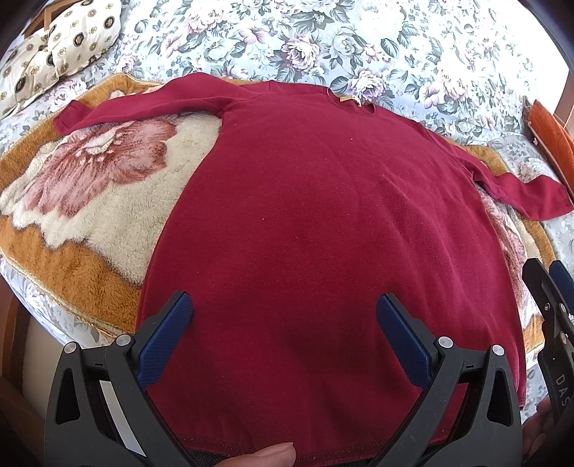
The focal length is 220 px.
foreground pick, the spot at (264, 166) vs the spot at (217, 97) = The spot at (264, 166)
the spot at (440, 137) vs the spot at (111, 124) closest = The spot at (111, 124)
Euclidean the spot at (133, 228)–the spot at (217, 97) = 20.6 centimetres
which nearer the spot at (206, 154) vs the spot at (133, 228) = The spot at (133, 228)
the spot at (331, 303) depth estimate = 12.5 centimetres
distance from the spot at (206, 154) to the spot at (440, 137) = 42.8 centimetres
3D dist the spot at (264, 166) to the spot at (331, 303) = 12.4 centimetres
